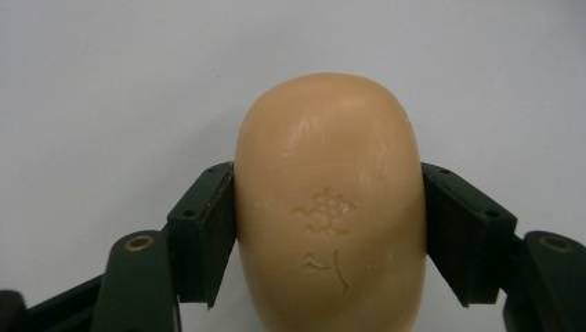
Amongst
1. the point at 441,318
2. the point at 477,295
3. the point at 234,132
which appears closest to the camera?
the point at 477,295

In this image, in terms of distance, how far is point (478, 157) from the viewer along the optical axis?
0.146 m

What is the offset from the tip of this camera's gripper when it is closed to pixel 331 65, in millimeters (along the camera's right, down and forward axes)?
(11, -62, 51)

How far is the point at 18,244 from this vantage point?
132 mm

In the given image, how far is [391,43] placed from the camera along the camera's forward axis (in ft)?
0.556

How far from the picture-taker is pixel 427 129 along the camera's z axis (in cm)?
15.1

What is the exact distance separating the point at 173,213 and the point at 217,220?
12 mm

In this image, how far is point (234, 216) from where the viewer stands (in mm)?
89

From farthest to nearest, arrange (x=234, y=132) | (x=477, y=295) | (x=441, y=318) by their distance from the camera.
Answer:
(x=234, y=132), (x=441, y=318), (x=477, y=295)

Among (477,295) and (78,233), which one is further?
(78,233)

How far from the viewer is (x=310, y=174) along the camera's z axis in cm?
7.7

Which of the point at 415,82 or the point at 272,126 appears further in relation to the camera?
the point at 415,82

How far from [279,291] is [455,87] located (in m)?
0.143

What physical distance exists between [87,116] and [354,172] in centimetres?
14.7

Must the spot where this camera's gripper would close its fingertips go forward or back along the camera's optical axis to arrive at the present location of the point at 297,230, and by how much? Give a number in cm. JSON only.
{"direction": "back", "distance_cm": 3.7}

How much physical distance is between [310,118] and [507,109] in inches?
5.23

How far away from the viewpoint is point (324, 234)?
0.247 feet

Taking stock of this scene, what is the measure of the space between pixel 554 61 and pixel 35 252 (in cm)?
27.8

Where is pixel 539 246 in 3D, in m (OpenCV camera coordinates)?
(0.051, 0.017, 0.062)

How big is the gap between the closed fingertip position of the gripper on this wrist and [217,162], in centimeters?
5.6

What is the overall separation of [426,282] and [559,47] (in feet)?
0.510

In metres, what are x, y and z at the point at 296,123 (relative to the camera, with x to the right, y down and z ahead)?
(0.001, -0.011, 0.079)

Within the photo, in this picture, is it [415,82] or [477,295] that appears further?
[415,82]

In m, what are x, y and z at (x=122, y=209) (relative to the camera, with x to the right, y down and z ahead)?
(-0.079, 0.020, 0.137)

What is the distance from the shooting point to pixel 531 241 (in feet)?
0.207

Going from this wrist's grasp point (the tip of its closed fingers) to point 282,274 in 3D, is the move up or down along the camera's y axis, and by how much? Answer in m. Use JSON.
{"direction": "down", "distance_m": 0.021}

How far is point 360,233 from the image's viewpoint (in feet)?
0.247
